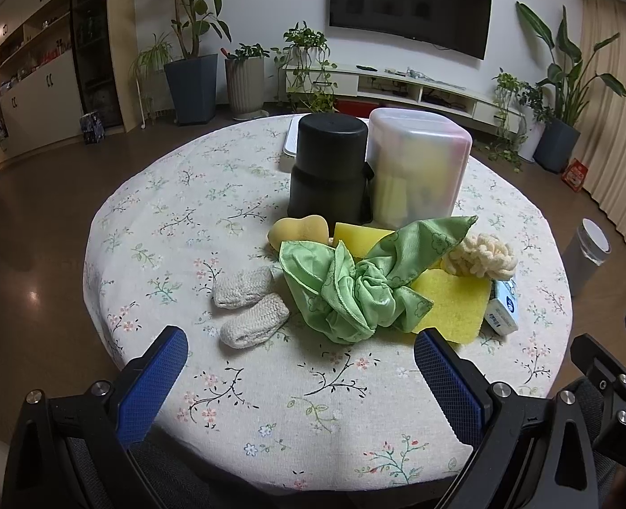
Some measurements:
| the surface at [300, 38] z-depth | 145.1 cm. |
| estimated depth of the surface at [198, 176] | 37.2 cm. |
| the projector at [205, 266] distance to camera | Not in the image. |
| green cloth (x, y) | [360, 279] |
